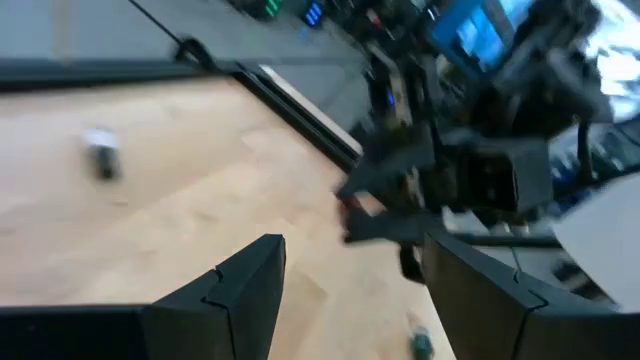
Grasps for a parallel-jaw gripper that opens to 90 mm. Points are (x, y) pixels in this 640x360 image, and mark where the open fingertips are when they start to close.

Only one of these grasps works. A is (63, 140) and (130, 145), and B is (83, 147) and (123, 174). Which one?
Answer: A

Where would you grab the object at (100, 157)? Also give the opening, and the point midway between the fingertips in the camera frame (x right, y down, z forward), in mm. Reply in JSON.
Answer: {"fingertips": [[74, 152], [126, 158]], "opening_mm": 42, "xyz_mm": [-206, -26, 300]}

